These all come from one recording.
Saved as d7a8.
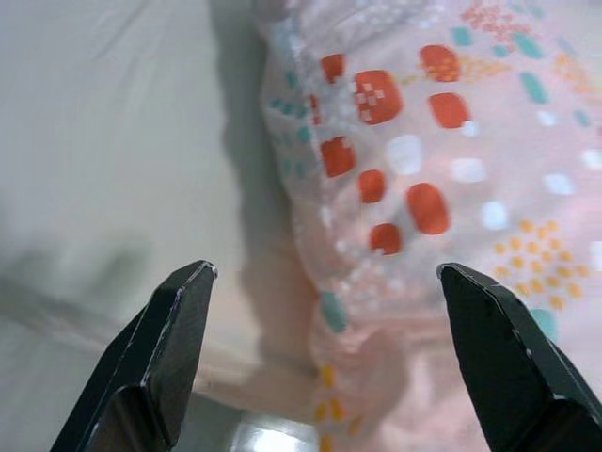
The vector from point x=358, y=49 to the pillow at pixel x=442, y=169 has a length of 11.5 centimeters.
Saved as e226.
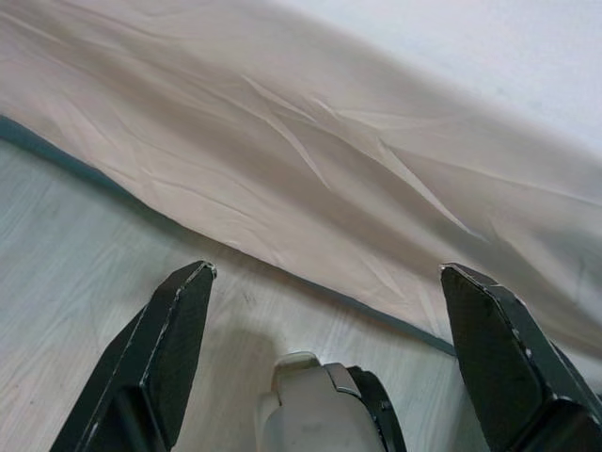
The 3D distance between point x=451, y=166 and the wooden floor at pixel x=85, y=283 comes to 52.8 centimeters.
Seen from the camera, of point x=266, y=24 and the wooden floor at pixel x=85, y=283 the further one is the wooden floor at pixel x=85, y=283.
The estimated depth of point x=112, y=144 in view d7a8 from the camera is 36.4 centimeters.
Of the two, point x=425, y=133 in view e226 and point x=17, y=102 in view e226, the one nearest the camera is point x=425, y=133 in view e226.
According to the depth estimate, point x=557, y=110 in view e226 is 17.2 centimeters from the camera.
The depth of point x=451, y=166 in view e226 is 19.6 centimeters.
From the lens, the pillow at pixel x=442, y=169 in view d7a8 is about 23.7 centimeters away.
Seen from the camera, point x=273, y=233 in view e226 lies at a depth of 34.7 centimeters.
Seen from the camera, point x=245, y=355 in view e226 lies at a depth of 54.0 centimeters.
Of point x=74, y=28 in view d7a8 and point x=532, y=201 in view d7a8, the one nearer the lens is point x=532, y=201 in view d7a8.
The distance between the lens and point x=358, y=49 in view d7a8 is 28.3 centimeters.
